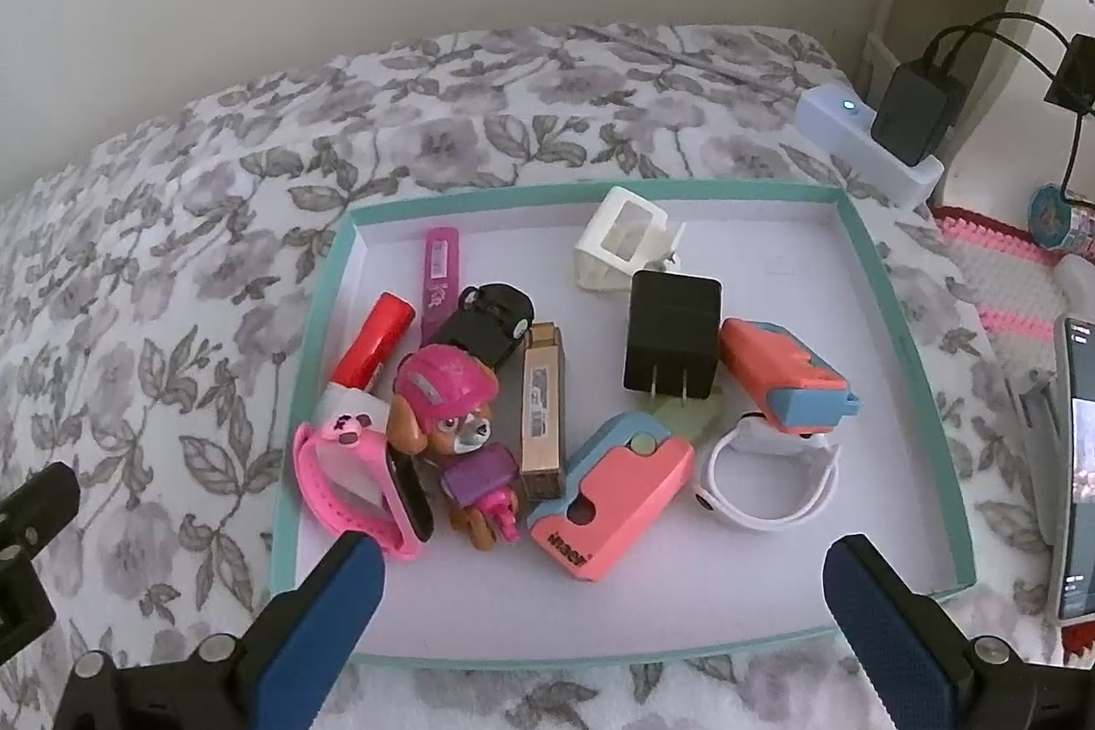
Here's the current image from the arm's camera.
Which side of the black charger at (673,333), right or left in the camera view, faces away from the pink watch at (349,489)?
right
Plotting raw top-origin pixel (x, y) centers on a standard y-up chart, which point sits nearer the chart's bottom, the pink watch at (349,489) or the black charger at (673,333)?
the black charger
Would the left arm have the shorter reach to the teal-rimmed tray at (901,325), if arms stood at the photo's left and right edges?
no
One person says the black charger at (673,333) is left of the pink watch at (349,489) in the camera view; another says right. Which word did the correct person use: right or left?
right
